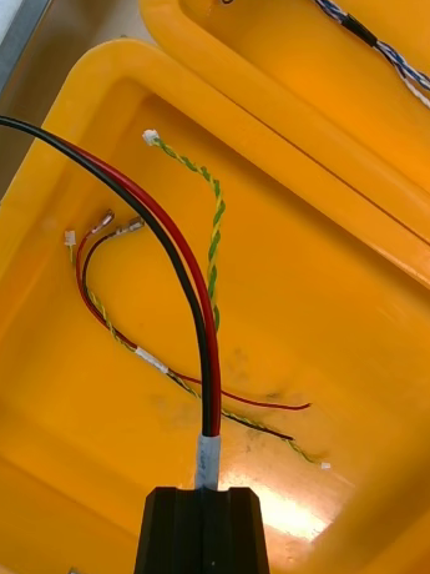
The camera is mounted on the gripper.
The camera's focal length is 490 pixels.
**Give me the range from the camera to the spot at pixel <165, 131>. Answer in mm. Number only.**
259

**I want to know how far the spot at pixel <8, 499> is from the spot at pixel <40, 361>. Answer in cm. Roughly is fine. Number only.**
10

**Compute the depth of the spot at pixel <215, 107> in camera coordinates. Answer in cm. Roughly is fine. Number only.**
19

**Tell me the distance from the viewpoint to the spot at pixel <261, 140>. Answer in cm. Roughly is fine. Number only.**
20

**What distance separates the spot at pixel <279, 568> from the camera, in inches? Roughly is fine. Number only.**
14

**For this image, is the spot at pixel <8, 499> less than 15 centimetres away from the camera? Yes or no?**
no

